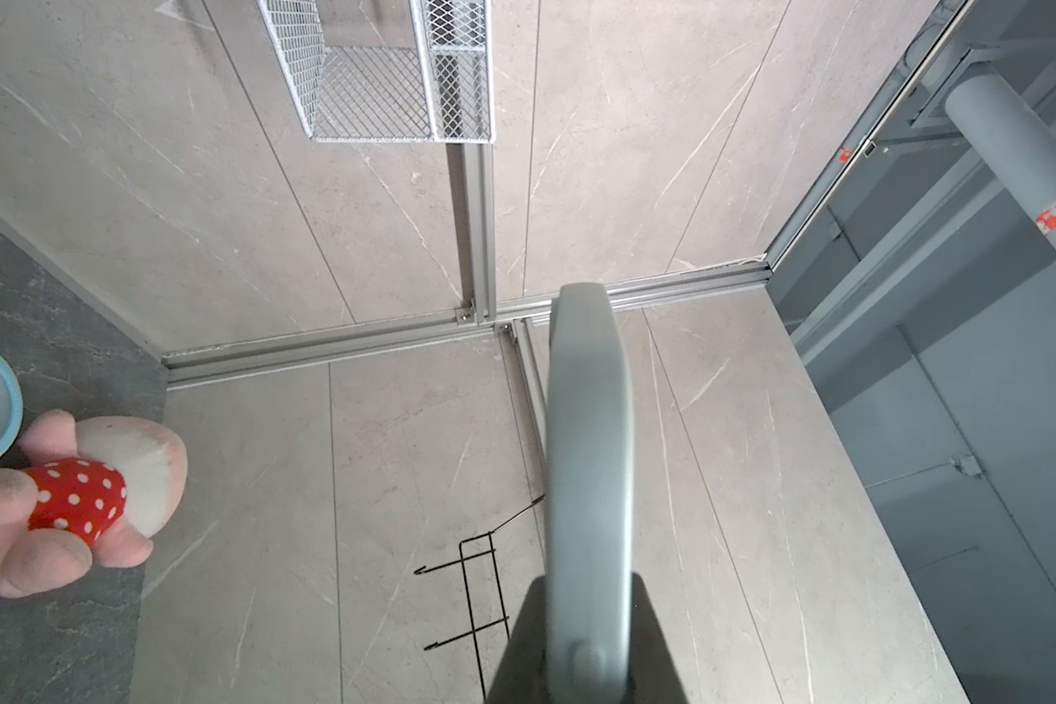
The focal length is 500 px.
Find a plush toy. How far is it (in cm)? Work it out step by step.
Location: (61, 514)
Opposite edges: (41, 415), (86, 571)
Size in the image = √((86 − 41)² + (571 − 415)²) = 162 px
Real size ≈ 13.2 cm
Depth = focal length × real size ÷ size in the image = 500 × 13.2 ÷ 162 = 40.7 cm
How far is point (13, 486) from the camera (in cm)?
35.0
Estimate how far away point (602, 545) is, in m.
0.065
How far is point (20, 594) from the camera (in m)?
0.354
